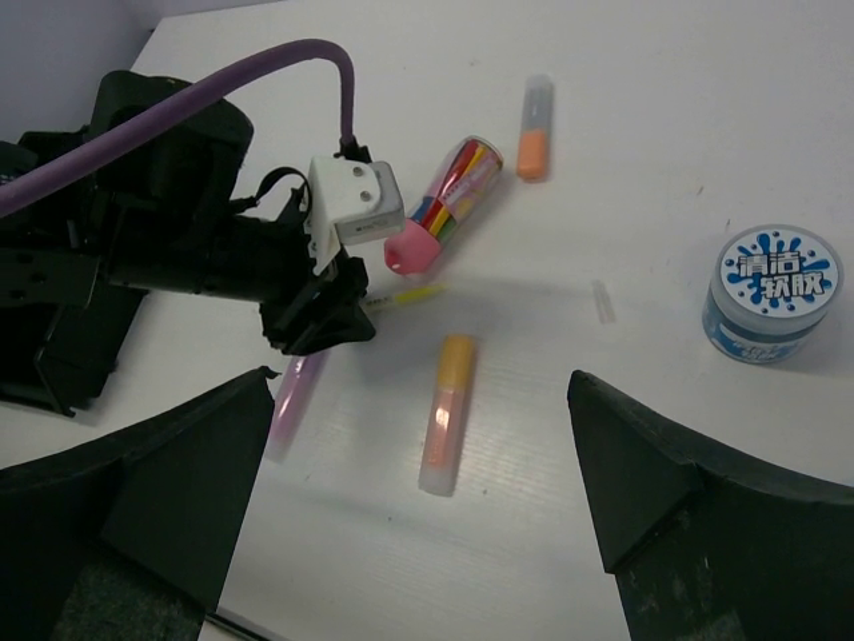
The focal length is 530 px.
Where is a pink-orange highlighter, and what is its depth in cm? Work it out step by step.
Position in the image: (443, 444)
Edges: (435, 494), (461, 335)
Apparent span = sqrt((461 - 435)^2 + (494 - 335)^2) = 161 px
Actual span: about 11.9 cm
Distance = focal length * actual span / apparent span = 530 * 11.9 / 161 = 39.2 cm
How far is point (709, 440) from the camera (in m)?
0.095
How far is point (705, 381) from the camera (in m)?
0.351
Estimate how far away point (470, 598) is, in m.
0.345
